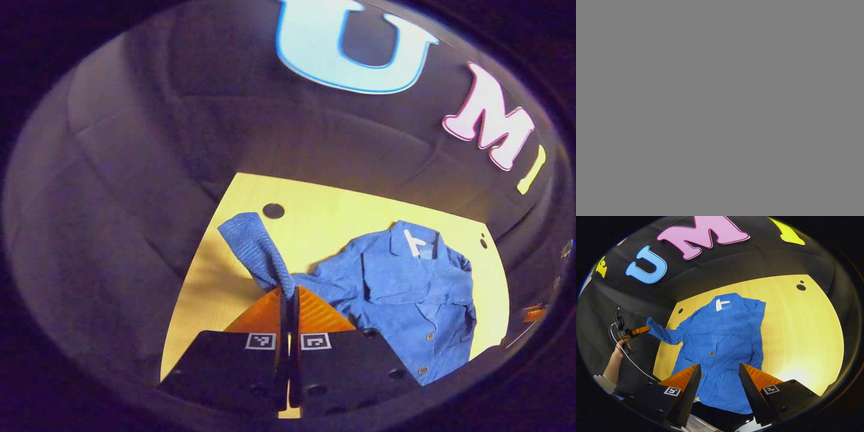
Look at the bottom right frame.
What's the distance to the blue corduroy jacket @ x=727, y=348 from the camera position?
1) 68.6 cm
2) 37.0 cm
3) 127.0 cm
2
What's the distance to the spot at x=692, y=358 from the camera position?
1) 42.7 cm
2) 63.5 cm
1
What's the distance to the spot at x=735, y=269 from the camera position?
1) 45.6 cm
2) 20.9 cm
1
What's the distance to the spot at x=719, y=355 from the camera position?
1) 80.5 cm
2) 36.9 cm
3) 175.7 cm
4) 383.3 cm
2
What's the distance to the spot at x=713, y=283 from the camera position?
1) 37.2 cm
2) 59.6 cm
2
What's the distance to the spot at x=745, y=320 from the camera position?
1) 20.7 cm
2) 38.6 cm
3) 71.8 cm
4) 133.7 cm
2
